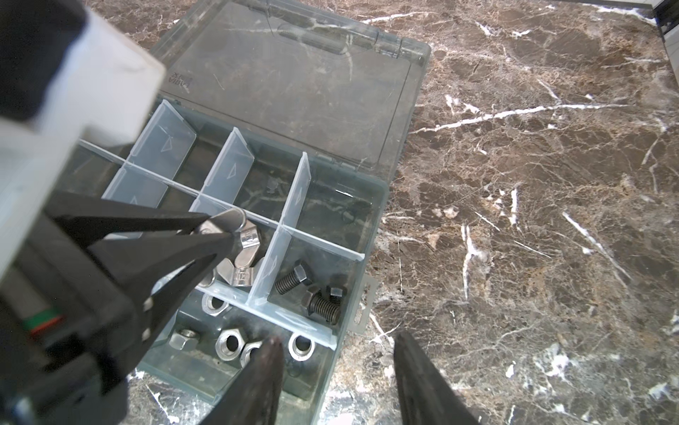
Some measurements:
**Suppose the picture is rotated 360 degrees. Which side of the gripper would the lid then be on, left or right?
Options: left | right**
left

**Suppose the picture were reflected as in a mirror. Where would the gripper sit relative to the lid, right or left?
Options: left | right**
left

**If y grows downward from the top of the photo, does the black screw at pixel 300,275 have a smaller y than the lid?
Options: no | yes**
no

